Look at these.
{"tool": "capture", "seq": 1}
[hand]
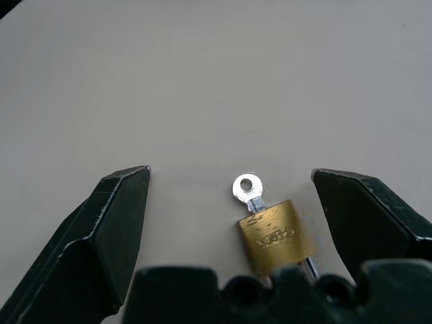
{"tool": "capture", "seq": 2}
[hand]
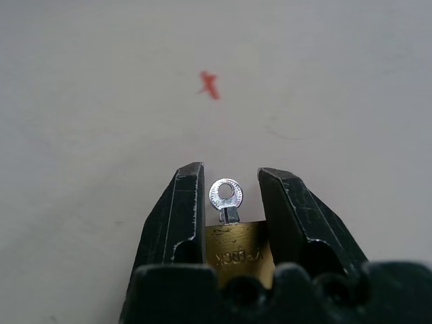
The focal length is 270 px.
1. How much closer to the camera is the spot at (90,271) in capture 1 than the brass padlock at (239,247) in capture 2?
2.9 cm
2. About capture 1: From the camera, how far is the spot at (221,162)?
About 10.9 cm
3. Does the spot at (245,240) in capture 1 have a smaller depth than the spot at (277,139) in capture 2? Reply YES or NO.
YES
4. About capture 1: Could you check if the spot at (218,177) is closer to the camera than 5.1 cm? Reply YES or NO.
NO
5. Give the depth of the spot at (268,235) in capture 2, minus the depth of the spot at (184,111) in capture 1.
-2.4 cm
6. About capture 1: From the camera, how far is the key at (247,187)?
About 10.8 cm
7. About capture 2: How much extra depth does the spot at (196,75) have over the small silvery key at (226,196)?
About 2.5 cm
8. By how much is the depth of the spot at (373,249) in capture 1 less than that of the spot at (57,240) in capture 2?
3.1 cm
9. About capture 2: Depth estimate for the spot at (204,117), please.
About 12.3 cm
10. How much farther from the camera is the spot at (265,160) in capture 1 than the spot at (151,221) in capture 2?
4.3 cm
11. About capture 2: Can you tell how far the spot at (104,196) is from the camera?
About 10.6 cm
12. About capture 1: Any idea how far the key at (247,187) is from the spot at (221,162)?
About 1.5 cm
